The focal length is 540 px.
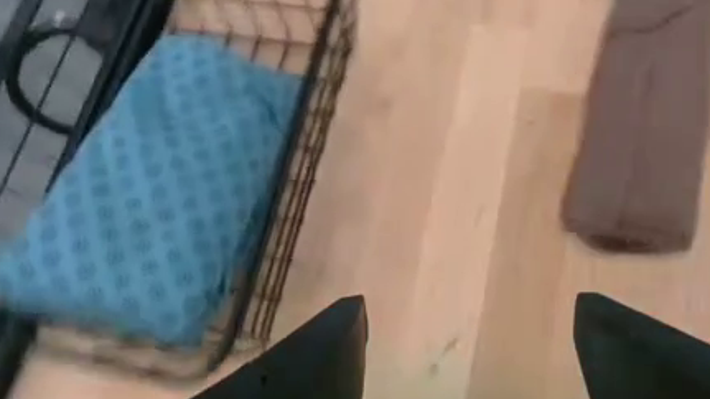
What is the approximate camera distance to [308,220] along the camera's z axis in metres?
0.388

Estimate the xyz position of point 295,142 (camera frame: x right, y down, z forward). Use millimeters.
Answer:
(-40, -39, 384)

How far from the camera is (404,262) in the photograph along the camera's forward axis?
36.3 centimetres

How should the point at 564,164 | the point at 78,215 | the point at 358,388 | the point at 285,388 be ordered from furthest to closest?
the point at 564,164 > the point at 78,215 > the point at 358,388 > the point at 285,388

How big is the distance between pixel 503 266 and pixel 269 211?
0.160 m

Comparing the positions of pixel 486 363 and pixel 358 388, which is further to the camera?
pixel 486 363

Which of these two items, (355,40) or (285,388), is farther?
(355,40)

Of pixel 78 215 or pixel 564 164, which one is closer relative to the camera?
pixel 78 215

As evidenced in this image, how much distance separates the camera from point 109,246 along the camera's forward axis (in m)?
0.313

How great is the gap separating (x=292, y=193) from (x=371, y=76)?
0.110m

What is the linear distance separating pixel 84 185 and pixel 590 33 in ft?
1.189

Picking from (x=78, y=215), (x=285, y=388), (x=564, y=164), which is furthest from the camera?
(x=564, y=164)

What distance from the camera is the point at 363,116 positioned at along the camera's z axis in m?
0.409

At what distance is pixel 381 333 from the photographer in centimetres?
35.0

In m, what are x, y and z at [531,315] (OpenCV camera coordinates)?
(0.115, 0.076, 0.334)

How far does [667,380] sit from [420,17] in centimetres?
40.0

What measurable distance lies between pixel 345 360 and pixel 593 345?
4.5 cm

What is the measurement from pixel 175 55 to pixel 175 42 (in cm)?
1.3

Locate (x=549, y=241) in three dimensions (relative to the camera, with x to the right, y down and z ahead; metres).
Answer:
(0.131, 0.028, 0.347)

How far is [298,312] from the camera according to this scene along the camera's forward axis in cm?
36.6

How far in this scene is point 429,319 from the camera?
0.347 m

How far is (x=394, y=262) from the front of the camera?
0.364m

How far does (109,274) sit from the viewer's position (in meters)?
0.305
